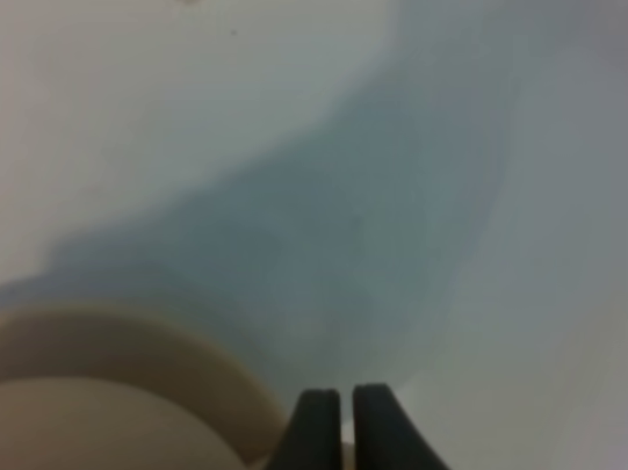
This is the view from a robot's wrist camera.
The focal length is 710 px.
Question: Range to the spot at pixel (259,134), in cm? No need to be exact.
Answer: about 17 centimetres

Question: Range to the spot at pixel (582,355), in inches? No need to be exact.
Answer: about 8 inches

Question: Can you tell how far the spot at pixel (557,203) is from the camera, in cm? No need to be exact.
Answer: about 19 centimetres

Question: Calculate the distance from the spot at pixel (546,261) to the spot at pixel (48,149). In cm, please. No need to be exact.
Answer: about 13 centimetres

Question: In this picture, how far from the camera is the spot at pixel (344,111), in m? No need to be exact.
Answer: about 0.18 metres

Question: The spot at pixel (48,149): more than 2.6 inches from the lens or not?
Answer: yes

